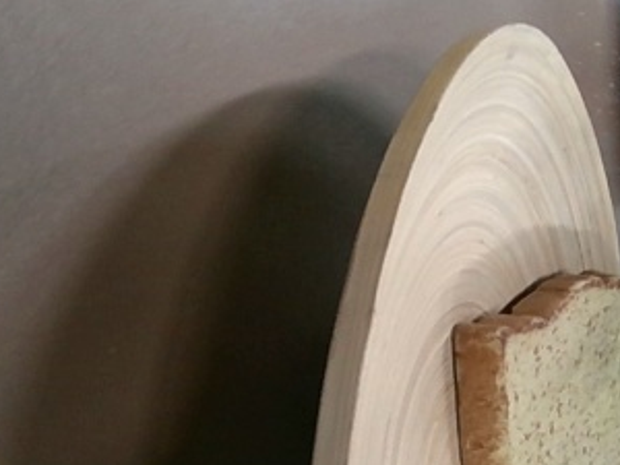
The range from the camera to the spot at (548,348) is 0.271 m.
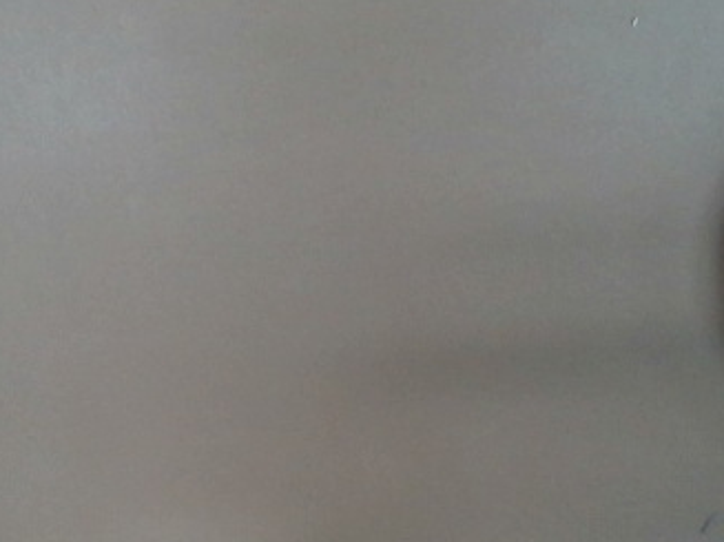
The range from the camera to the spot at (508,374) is 0.653 m.
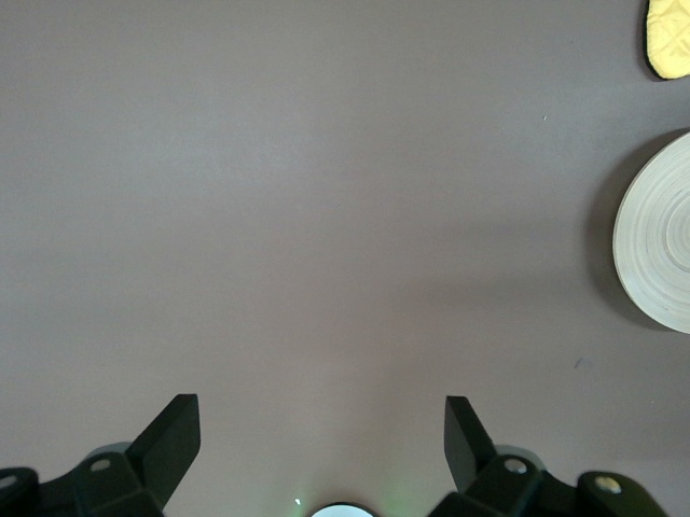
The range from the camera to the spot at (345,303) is 0.643 m.
